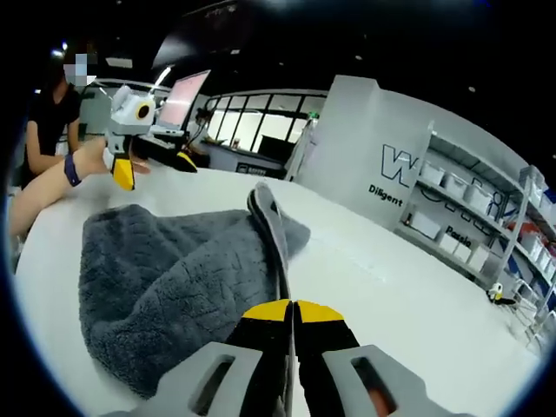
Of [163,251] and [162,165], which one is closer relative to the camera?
[163,251]

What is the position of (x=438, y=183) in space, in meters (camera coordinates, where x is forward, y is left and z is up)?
(1.498, -1.650, 0.375)

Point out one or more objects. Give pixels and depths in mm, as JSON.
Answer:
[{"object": "white table", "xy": [417, 287], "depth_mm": 333}, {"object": "grey towel", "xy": [174, 287], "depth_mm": 109}]

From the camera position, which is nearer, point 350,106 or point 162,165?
point 162,165

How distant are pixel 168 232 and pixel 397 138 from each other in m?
2.780

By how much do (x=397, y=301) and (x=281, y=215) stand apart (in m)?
0.275

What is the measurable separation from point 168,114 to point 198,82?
0.193m

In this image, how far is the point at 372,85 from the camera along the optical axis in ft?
6.648

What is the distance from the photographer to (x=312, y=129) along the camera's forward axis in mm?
2514

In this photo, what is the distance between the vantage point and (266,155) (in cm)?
385.1

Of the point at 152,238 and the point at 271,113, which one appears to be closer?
the point at 152,238

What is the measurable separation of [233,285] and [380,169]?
262.1 centimetres

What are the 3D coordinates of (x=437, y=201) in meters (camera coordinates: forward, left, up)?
(1.811, -1.947, 0.219)

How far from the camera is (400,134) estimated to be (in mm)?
2049

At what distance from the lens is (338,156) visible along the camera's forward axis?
8.254 ft

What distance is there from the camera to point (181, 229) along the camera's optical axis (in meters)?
0.226

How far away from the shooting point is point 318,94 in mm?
3178

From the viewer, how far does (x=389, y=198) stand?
223.6 cm
